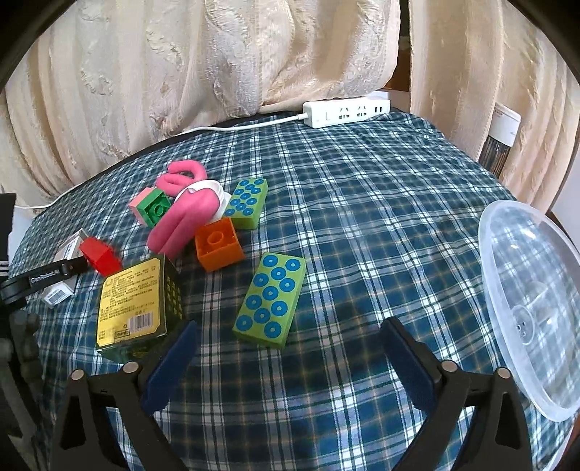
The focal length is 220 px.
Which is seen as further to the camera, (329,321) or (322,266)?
(322,266)

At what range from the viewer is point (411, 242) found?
166 mm

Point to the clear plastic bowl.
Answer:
(536, 289)

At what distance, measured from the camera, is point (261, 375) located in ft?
0.385

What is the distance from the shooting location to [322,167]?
0.247m

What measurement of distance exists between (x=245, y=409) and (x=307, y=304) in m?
0.078

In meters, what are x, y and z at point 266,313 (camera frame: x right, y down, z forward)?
(-0.015, 0.034, 0.127)

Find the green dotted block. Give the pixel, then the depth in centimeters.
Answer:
(270, 302), 13.2 centimeters

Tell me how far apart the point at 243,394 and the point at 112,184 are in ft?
1.432

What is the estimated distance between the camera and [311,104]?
0.998 feet

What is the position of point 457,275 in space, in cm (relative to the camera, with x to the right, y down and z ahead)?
(13.1, 1.6, 14.1)

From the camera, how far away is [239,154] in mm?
292

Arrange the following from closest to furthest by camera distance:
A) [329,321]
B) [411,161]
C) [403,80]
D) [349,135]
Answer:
[329,321] < [411,161] < [349,135] < [403,80]

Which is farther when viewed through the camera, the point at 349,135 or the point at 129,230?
the point at 349,135

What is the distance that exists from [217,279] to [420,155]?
30.6cm

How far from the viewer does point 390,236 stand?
17.3 cm

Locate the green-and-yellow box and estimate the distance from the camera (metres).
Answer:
(139, 308), 0.115 metres

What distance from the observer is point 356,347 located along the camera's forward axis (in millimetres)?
122

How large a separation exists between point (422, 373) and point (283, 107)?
43.5cm

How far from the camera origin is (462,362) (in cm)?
10.2
